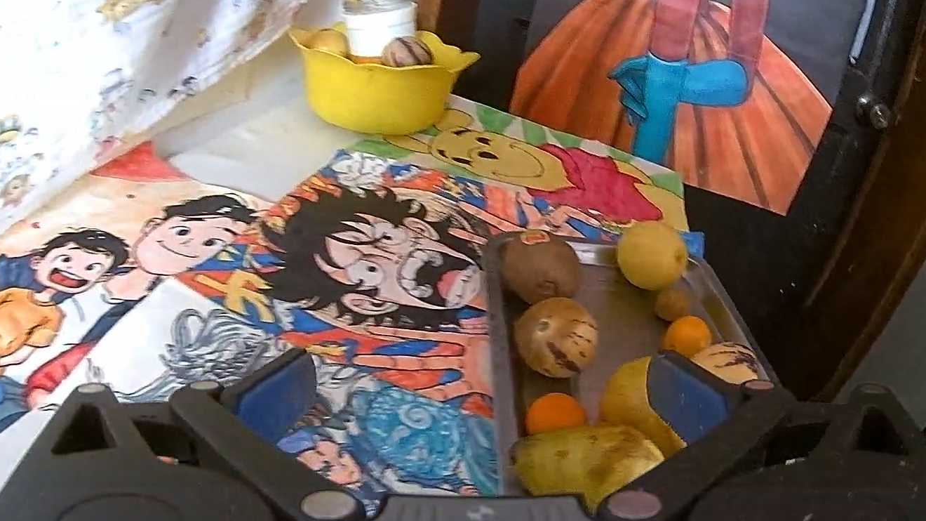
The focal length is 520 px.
1. If this photo were printed on thin paper and viewed through the back against a light, would the white jar appear to the right or left of the brown fruit near (x=556, y=331)?
right
2. Which object has less sideways clearance from the picture's right border, the brown fruit near (x=556, y=331) or the white jar?
the brown fruit
3. If the rule is 'grab the brown fruit near (x=556, y=331) unless it is farther from the camera than the white jar', should the brown fruit near (x=556, y=331) be grabbed?
yes
4. If the photo were flipped horizontally, which side would the larger yellow fruit near (x=650, y=248) be on, left or right?
left
5. When handing tools across in bottom-to-top image order, which of the larger yellow fruit near (x=650, y=248) or the brown fruit near (x=556, y=331) passes over last?
the larger yellow fruit
